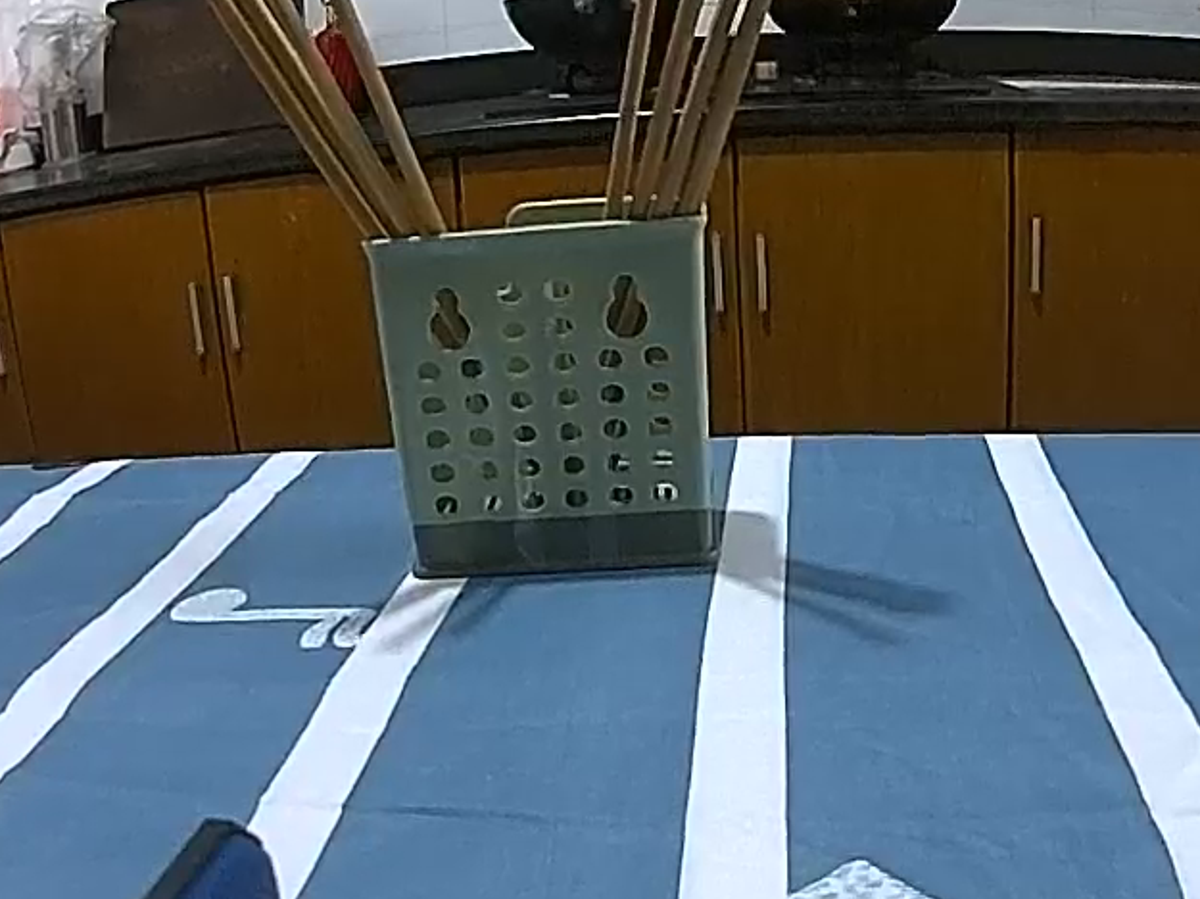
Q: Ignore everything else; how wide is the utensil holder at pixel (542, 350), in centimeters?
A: 12.6 cm
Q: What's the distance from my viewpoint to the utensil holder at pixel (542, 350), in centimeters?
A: 44.8 cm
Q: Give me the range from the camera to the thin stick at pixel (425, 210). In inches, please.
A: 16.6 in
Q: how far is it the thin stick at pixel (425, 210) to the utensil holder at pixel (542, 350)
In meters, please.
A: 0.071 m
